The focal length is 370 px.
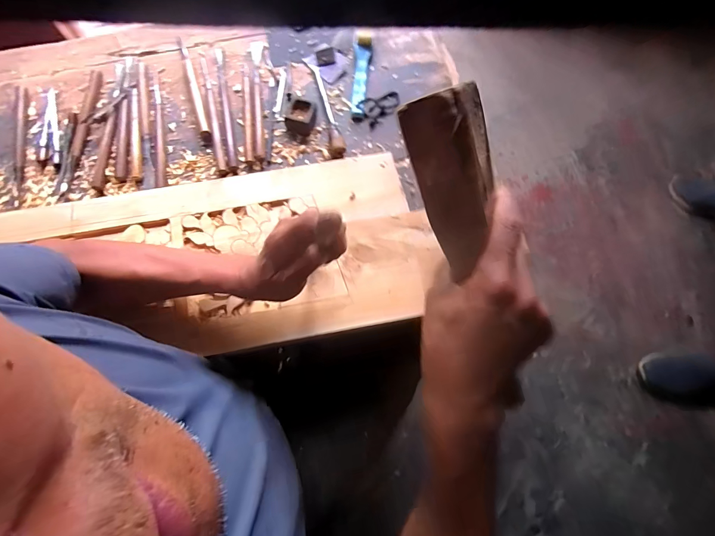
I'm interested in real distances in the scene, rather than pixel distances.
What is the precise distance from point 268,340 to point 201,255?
13.8 cm

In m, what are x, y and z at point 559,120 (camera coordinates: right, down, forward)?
(0.644, -0.473, 1.199)

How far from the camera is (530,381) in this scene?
0.986 metres

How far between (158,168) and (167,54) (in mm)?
243

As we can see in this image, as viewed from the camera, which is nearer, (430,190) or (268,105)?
(430,190)

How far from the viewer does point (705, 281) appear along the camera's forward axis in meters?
1.092

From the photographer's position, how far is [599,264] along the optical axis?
1122 mm

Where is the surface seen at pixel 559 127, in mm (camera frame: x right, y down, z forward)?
(646, -451, 1203)

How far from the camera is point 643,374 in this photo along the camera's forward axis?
0.975 m

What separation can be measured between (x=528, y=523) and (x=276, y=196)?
0.980 metres

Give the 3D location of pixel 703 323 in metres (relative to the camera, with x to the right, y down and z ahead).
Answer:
(0.974, 0.156, 1.063)

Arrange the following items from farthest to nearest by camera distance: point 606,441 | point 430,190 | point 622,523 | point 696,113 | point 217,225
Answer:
1. point 696,113
2. point 606,441
3. point 622,523
4. point 217,225
5. point 430,190

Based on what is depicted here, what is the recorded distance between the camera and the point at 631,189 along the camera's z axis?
115.6 centimetres

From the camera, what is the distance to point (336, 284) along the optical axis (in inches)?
20.03

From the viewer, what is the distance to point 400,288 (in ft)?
1.673

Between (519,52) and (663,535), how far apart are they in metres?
1.382

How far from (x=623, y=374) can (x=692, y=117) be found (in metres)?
0.860

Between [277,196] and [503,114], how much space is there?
95.2 centimetres

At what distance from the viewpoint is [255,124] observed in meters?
0.643

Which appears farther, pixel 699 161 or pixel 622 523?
pixel 699 161

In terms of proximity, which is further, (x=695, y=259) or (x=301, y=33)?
(x=695, y=259)

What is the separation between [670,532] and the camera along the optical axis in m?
0.941

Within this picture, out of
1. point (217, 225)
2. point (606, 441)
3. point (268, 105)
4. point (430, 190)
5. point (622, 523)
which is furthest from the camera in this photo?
point (606, 441)
